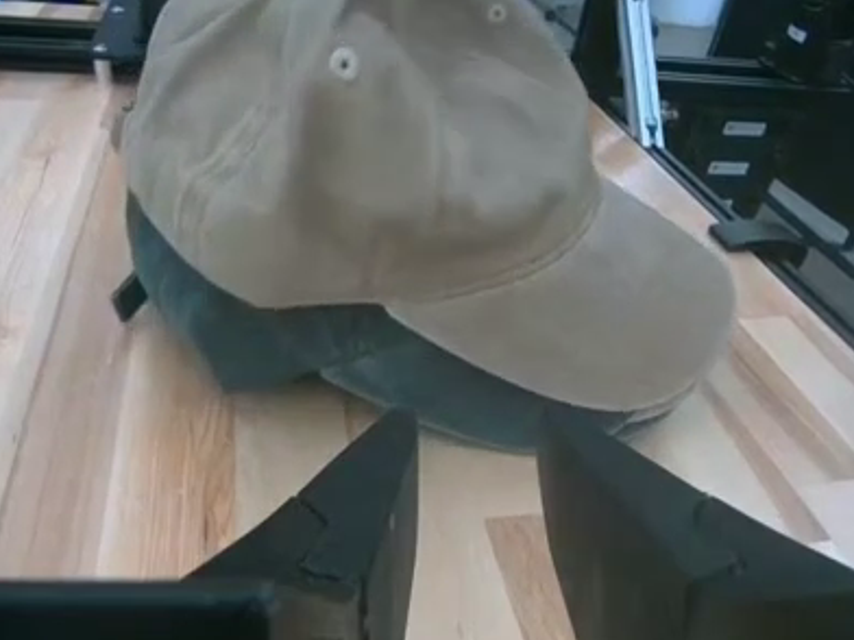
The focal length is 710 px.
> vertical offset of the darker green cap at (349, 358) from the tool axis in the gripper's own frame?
down by 51 mm
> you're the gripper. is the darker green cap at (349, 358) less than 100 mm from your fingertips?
no
